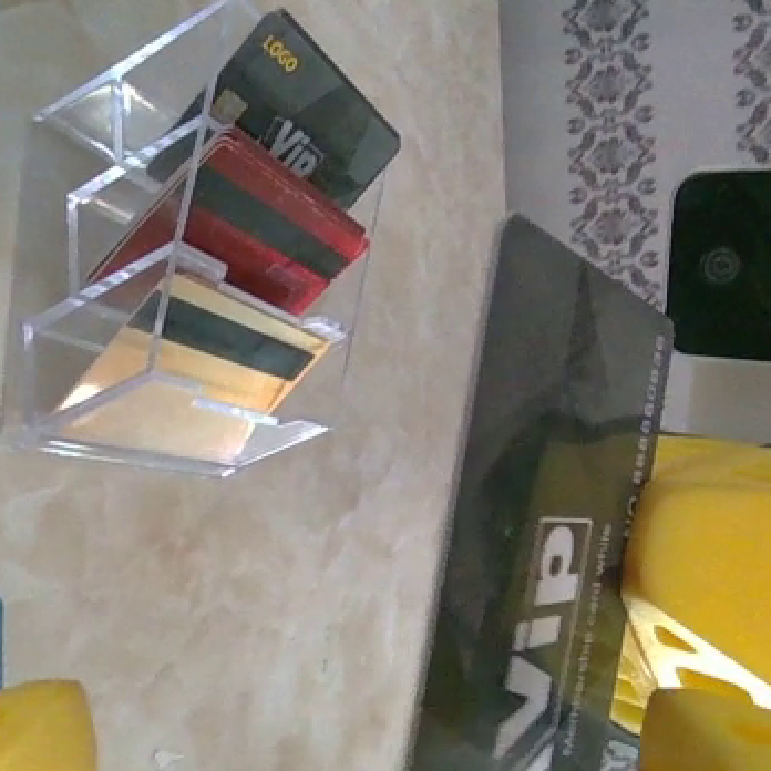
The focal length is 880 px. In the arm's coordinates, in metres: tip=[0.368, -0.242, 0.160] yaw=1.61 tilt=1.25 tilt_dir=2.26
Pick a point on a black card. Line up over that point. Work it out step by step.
Black card: pixel (541, 628)
Spot straight below the gripper: (367, 728)
Offset right in the image ≈ 0.008 m
Offset up in the image ≈ 0.011 m
Image right, in the arm's axes = (cos(yaw), sin(yaw)) = (cos(1.61), sin(1.61)) = (-0.039, 0.999)
Image up, in the arm's axes = (-sin(yaw), cos(yaw)) = (-0.999, -0.039)
Move = offset right × image right + offset up × image up = 0.008 × (-0.039, 0.999) + 0.011 × (-0.999, -0.039) = (-0.011, 0.008) m
Target = tip + move = (0.368, -0.242) + (-0.011, 0.008) = (0.357, -0.234) m
Length of the move = √((-0.011)² + 0.008²) = 0.014 m
Lined up before moving (within 0.02 m)? 0.014 < 0.02, so yes
